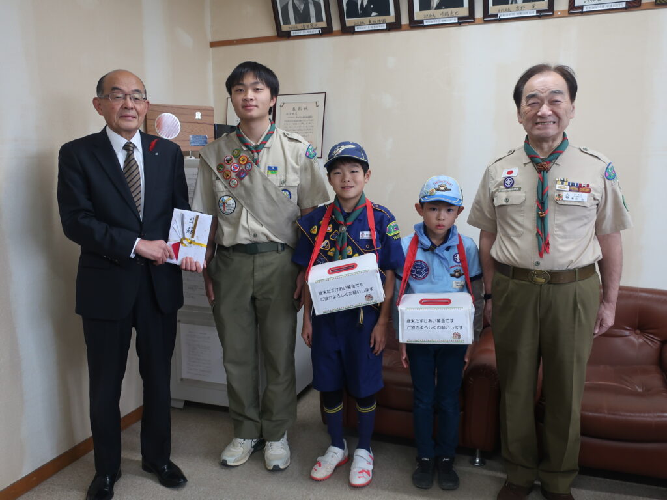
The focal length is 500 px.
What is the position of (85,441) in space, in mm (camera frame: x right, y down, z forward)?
(-1164, 895, 2332)

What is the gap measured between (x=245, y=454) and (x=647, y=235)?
2306 millimetres

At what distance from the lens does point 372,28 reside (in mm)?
2914

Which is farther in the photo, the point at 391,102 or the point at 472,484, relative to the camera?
the point at 391,102

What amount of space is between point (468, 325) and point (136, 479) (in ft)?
5.03

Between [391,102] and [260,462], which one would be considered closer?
[260,462]

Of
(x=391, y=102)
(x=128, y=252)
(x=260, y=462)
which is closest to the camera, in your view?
(x=128, y=252)

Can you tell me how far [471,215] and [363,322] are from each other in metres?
0.61

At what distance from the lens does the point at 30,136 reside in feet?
6.66

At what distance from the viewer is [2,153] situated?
6.32 ft

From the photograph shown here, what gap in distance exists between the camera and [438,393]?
2045 mm

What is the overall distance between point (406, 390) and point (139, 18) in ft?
7.70

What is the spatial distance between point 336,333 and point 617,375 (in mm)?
1319

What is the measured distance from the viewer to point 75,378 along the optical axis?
7.49ft

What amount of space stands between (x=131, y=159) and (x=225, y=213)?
414 millimetres

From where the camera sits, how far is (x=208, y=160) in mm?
2113

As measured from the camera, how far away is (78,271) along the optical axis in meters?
1.94

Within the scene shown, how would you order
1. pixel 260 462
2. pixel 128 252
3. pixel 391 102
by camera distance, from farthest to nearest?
pixel 391 102
pixel 260 462
pixel 128 252

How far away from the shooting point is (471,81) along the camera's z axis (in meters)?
2.79

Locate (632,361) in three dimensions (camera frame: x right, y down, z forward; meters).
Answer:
(1.43, 0.53, 2.38)

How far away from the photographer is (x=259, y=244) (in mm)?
2068

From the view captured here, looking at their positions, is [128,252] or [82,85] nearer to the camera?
[128,252]

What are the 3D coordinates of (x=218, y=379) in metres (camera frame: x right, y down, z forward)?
(-0.61, 0.69, 2.66)
